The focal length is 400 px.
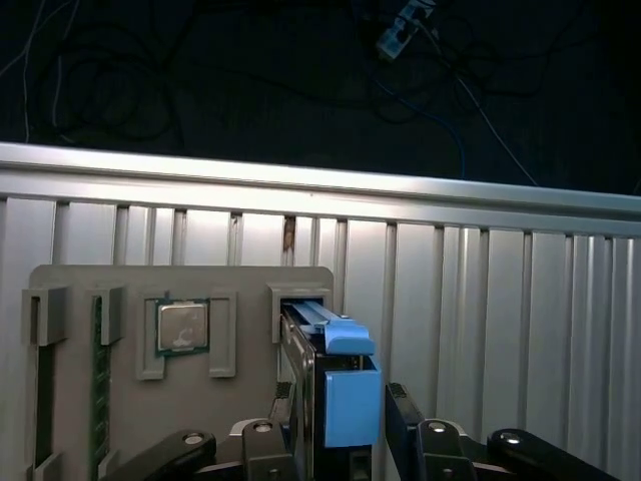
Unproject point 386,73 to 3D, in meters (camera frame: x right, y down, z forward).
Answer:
(0.200, -0.523, 1.199)

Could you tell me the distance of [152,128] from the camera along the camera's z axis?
1.092m

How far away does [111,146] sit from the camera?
1.076 metres

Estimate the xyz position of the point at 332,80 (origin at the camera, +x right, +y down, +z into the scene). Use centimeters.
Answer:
(3.5, -49.0, 117.3)

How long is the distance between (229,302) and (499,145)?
3.998 ft

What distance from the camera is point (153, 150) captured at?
1092mm

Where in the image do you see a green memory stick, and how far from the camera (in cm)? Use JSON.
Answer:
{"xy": [96, 375], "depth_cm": 24.8}

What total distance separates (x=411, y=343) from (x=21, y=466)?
28.8 cm

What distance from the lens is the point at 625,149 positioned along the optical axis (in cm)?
131.6

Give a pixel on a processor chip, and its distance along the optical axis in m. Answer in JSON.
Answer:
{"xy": [181, 327], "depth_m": 0.269}

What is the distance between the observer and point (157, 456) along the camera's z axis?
0.096 metres

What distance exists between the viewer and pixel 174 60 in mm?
1103

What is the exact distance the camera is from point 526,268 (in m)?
0.335

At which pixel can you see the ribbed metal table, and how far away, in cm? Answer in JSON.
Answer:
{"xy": [480, 331], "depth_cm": 32.5}

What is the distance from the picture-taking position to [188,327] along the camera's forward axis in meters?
0.271

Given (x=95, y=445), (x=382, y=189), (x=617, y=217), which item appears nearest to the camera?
(x=95, y=445)

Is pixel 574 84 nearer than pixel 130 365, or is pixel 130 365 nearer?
pixel 130 365

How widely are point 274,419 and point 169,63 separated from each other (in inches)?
47.32

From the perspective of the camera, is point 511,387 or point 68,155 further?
point 511,387

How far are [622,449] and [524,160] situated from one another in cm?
110.0

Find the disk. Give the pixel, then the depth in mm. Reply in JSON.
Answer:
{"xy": [338, 346], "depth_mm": 136}

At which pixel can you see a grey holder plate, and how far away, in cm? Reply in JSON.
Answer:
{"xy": [249, 286], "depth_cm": 28.7}
